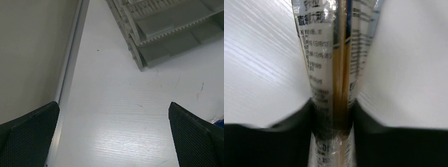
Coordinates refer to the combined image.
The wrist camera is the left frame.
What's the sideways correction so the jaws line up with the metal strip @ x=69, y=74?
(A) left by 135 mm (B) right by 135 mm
(A)
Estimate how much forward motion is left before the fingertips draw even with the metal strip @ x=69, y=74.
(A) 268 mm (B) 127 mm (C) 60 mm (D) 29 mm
(A)
